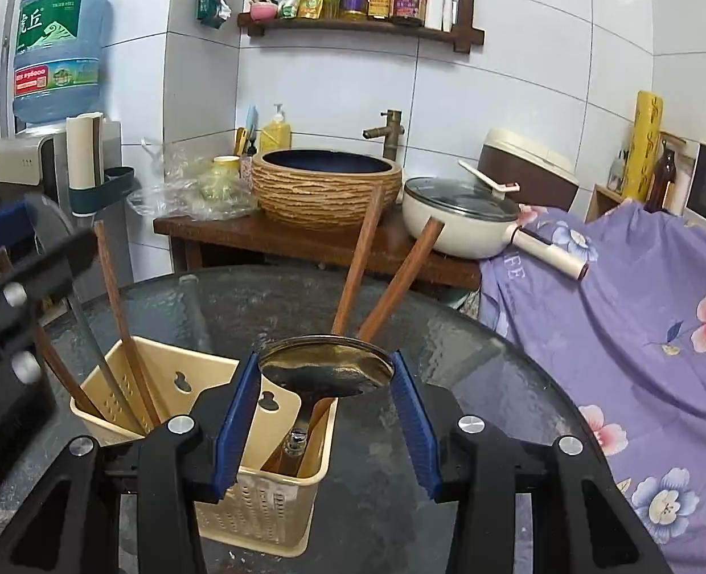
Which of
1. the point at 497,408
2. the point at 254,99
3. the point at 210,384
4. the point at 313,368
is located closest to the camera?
the point at 313,368

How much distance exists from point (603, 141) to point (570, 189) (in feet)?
1.201

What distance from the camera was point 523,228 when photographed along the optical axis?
0.697 m

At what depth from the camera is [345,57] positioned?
0.938 meters

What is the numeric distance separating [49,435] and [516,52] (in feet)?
4.498

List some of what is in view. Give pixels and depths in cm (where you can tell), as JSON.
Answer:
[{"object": "cream perforated utensil holder", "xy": [262, 503], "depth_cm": 15.8}, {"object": "dark wooden-handled ladle", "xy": [324, 369], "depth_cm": 12.1}, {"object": "purple floral cloth", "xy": [666, 332]}, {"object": "lidded pot", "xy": [461, 221], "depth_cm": 68.4}, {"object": "water dispenser", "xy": [57, 53]}, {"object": "round glass table", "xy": [467, 367]}]

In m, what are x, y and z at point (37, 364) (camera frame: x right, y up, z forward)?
(-0.071, -0.019, 0.055)

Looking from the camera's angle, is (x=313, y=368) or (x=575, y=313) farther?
(x=575, y=313)

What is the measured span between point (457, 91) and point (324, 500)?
1096 mm

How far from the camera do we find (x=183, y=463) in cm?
6.6

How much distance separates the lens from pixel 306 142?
108.6 centimetres

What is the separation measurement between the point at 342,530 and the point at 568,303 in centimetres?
61.8

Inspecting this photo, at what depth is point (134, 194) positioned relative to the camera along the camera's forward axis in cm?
74.3

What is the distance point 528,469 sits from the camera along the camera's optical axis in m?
0.069

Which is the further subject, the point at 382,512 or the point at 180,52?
the point at 180,52

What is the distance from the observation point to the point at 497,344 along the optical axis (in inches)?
19.98

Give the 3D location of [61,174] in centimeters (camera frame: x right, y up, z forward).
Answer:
(-66.3, 25.1, 56.5)

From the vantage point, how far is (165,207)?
79.3cm
